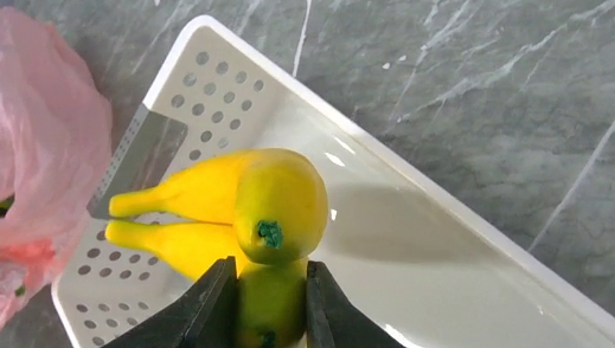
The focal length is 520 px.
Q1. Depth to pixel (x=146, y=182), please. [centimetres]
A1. Roughly 33.2cm from the viewpoint.

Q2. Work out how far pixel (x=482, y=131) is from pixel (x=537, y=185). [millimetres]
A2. Best guess: 39mm.

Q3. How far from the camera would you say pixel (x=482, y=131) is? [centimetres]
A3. Roughly 26.9cm from the viewpoint.

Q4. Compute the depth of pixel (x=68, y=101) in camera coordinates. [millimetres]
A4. It's roughly 410mm from the lens.

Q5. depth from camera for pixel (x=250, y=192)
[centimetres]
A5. About 13.6cm from the camera.

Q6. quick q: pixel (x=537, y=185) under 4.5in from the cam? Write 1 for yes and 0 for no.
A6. 0

